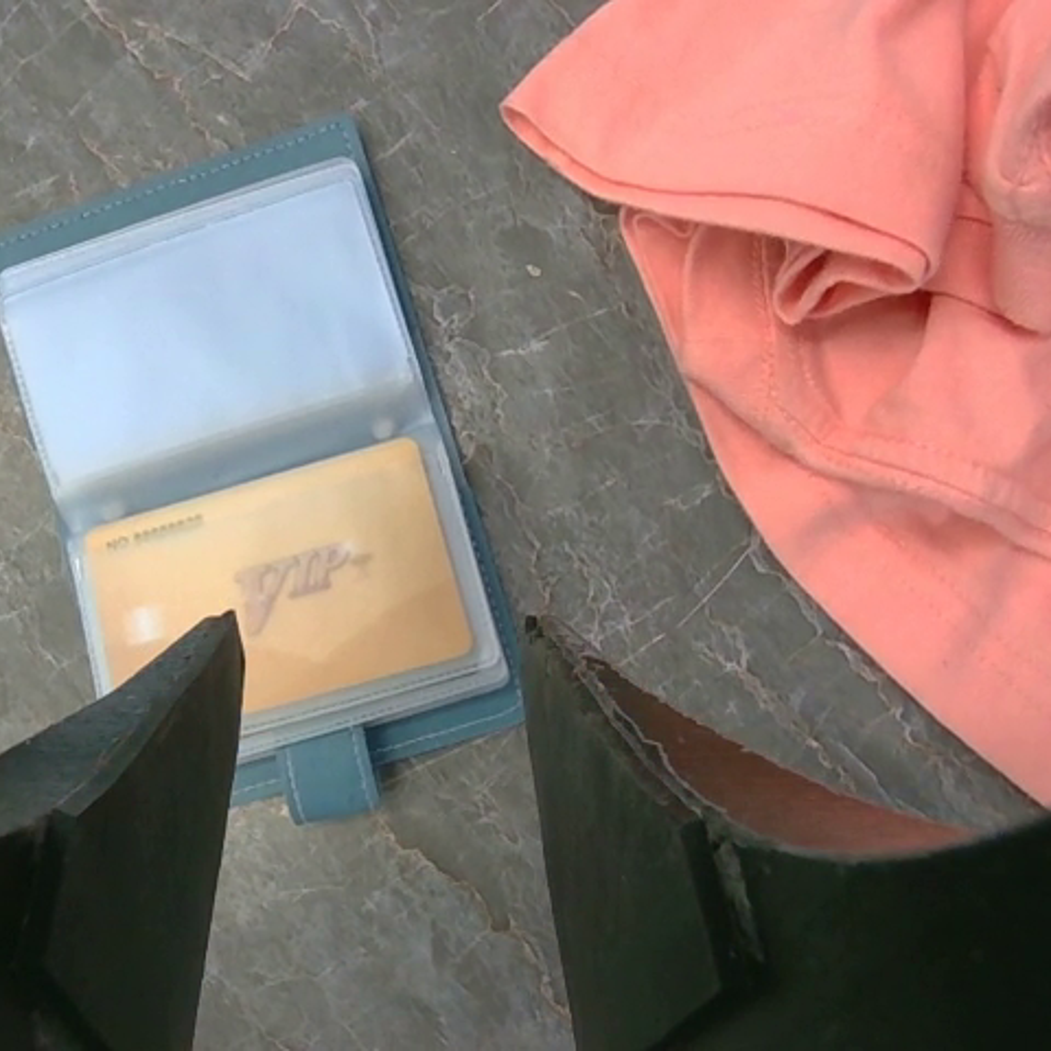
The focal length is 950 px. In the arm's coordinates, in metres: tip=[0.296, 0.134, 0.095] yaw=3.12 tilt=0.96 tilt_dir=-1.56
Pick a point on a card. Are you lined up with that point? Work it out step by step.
Card: pixel (307, 548)
Going straight down, the gripper lands at: (400, 621)
Error right in the image ≈ -0.022 m
Error up in the image ≈ 0.018 m
Image right, in the arm's axes = (cos(yaw), sin(yaw)) = (cos(3.12), sin(3.12)) = (-1.000, 0.022)
Image up, in the arm's axes = (-sin(yaw), cos(yaw)) = (-0.022, -1.000)
Move = error right · image right + error up · image up = -0.022 · (-1.000, 0.022) + 0.018 · (-0.022, -1.000) = (0.022, -0.018) m
New position = tip + move = (0.296, 0.134) + (0.022, -0.018) = (0.318, 0.116) m
Distance to move = √(0.022² + (-0.018)²) = 0.028 m
Lined up (within 0.02 m)? 0.028 ≥ 0.02, so no
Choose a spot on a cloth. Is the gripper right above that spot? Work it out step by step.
Cloth: pixel (1017, 235)
Going straight down, the gripper lands at: (400, 621)
Error right in the image ≈ 0.120 m
Error up in the image ≈ 0.075 m
Image right, in the arm's axes = (cos(yaw), sin(yaw)) = (cos(3.12), sin(3.12)) = (-1.000, 0.022)
Image up, in the arm's axes = (-sin(yaw), cos(yaw)) = (-0.022, -1.000)
Move = error right · image right + error up · image up = 0.120 · (-1.000, 0.022) + 0.075 · (-0.022, -1.000) = (-0.122, -0.072) m
New position = tip + move = (0.296, 0.134) + (-0.122, -0.072) = (0.174, 0.062) m
Distance to move = √((-0.122)² + (-0.072)²) = 0.142 m
Lined up (within 0.02 m)? 0.142 ≥ 0.02, so no
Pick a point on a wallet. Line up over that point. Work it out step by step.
Wallet: pixel (222, 371)
Going straight down, the gripper lands at: (400, 621)
Error right in the image ≈ -0.043 m
Error up in the image ≈ 0.060 m
Image right, in the arm's axes = (cos(yaw), sin(yaw)) = (cos(3.12), sin(3.12)) = (-1.000, 0.022)
Image up, in the arm's axes = (-sin(yaw), cos(yaw)) = (-0.022, -1.000)
Move = error right · image right + error up · image up = -0.043 · (-1.000, 0.022) + 0.060 · (-0.022, -1.000) = (0.042, -0.061) m
New position = tip + move = (0.296, 0.134) + (0.042, -0.061) = (0.338, 0.073) m
Distance to move = √(0.042² + (-0.061)²) = 0.074 m
Already lined up (within 0.02 m)? 0.074 ≥ 0.02, so no
